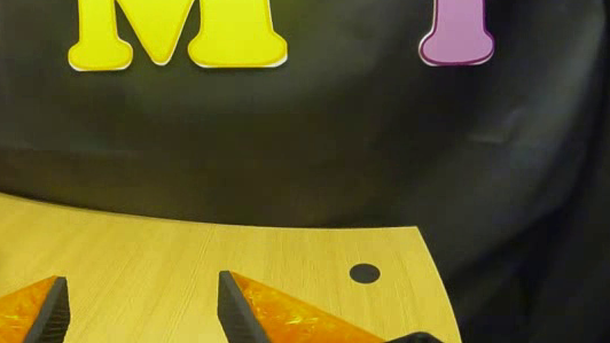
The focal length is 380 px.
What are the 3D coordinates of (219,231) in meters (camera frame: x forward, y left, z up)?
(0.706, 0.161, -0.134)

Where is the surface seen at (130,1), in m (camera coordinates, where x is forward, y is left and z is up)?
(0.452, 0.246, 0.291)

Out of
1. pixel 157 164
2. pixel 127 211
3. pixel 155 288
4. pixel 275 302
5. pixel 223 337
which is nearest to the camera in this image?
pixel 275 302

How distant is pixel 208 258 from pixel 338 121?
1.137ft

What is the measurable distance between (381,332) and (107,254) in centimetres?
49.3

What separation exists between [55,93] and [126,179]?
225 mm

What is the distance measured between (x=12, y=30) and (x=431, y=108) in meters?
0.752

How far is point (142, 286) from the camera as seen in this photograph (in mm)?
535

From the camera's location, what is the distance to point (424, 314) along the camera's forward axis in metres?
0.559

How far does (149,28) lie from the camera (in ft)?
1.563

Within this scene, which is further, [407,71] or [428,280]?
[428,280]

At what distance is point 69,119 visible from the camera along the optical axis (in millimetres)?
536

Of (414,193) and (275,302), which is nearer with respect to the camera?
(275,302)

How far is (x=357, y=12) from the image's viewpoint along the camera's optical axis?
508 mm

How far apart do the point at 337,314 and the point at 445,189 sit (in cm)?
34.7

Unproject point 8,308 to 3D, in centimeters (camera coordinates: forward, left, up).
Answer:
(9.3, 9.6, -6.3)

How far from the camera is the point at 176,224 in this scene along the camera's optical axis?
2.302ft

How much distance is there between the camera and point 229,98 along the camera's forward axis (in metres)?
0.549

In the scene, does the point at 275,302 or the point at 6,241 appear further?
the point at 6,241

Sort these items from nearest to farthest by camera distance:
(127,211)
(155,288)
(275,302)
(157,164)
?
(275,302)
(155,288)
(157,164)
(127,211)

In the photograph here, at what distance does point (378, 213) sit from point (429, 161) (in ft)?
0.510

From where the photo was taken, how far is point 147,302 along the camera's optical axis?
50.7 cm

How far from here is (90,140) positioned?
562 mm
